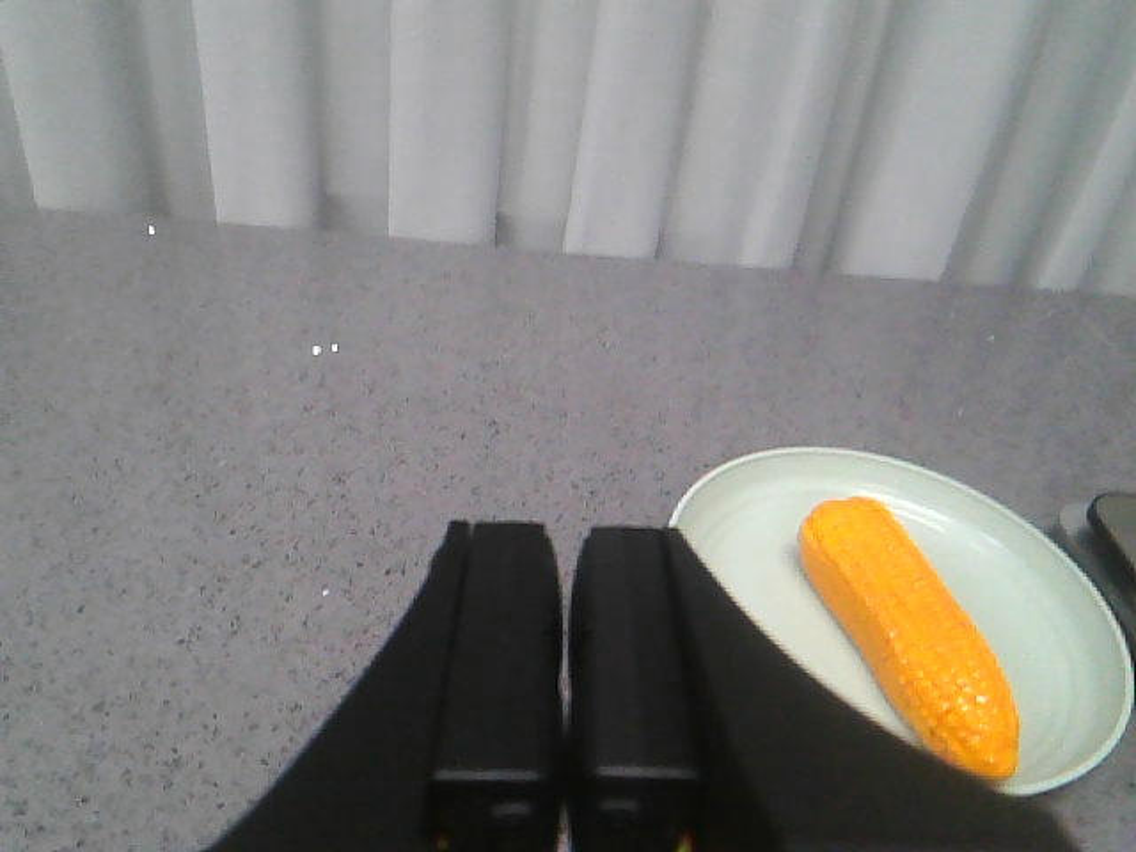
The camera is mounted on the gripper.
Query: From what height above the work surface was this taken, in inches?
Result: 11.7
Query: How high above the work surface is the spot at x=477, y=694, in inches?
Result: 9.1
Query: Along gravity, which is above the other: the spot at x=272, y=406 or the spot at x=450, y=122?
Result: spot at x=450, y=122
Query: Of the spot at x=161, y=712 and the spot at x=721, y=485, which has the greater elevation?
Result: spot at x=721, y=485
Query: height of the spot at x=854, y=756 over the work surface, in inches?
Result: 9.4
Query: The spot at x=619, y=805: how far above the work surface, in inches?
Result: 8.9
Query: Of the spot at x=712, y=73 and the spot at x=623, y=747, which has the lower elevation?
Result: spot at x=712, y=73
